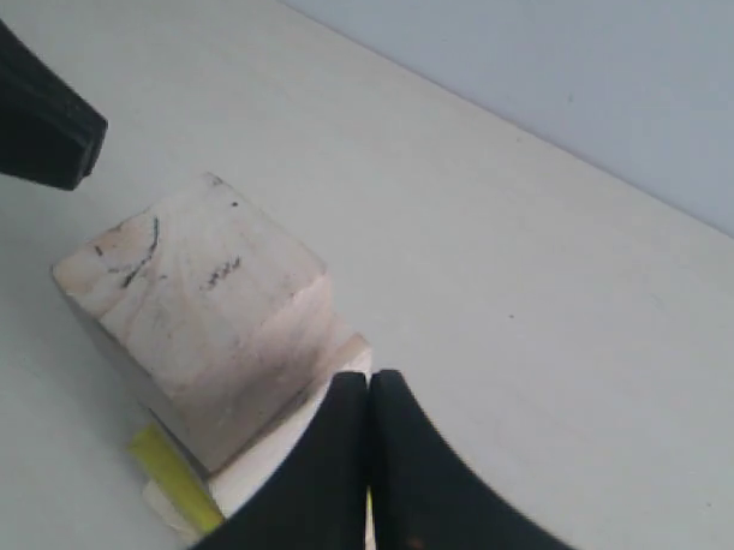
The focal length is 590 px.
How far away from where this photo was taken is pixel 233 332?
0.109 meters

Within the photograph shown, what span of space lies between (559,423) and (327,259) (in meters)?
0.179

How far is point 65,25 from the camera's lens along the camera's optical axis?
1.887 ft

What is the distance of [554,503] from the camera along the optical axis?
31.6 cm

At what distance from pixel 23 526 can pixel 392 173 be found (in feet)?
1.063

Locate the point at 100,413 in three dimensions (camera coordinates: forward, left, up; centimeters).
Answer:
(34.0, 15.1, -7.8)

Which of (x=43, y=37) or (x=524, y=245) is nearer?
(x=524, y=245)

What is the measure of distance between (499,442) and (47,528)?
0.782 ft

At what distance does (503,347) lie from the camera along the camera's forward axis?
0.371m

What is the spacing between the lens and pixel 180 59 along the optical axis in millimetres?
546

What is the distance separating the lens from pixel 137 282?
114 millimetres

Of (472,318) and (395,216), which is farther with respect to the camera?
(395,216)

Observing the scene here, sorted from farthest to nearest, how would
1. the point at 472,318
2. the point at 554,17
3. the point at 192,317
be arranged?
the point at 554,17 > the point at 472,318 > the point at 192,317

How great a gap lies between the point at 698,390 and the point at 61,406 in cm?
36.9

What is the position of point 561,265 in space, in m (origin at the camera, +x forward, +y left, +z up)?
(0.410, -0.134, 0.006)

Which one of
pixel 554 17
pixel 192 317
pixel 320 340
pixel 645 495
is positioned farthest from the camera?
pixel 554 17

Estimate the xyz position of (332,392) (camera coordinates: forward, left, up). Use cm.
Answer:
(10.4, 0.6, -2.0)

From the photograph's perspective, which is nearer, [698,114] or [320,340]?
[320,340]

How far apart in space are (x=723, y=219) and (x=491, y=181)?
0.163m

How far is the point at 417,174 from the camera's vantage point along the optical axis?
0.462 metres

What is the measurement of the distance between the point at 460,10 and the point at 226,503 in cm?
43.2

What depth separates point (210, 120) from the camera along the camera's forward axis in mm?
495

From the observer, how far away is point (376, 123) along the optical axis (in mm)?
499
